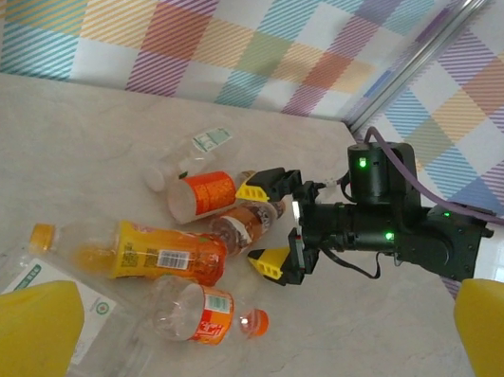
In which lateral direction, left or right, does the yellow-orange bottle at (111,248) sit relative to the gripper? left
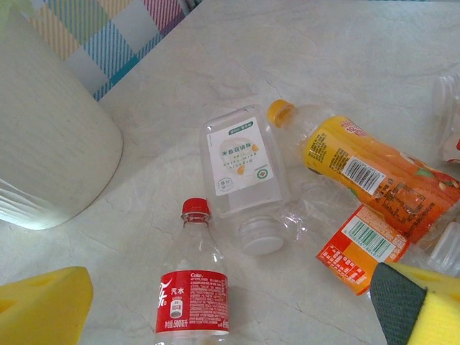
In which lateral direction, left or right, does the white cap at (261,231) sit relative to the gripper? right
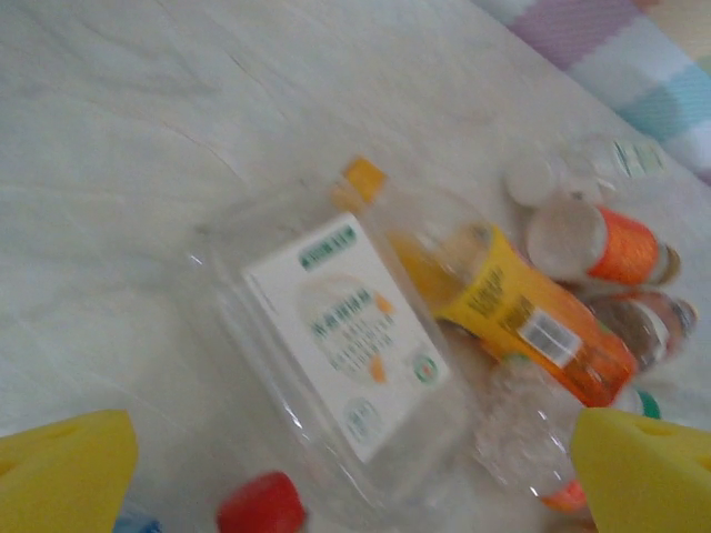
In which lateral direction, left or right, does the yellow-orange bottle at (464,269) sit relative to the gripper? right
